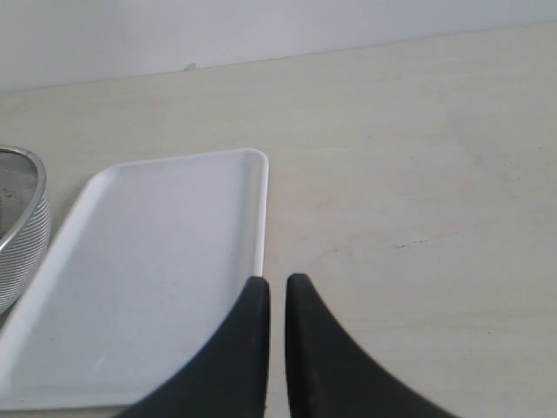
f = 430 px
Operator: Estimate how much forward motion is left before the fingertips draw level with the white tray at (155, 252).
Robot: Only counting the approach direction, the white tray is forward of the fingertip plane by 239 millimetres.
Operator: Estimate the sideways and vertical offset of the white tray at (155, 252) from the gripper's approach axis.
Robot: The in-plane displacement from the gripper axis to the white tray at (155, 252) amounts to 105 millimetres left and 112 millimetres down.
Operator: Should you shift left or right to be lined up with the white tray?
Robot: Relative to the end effector, the white tray falls on the left.
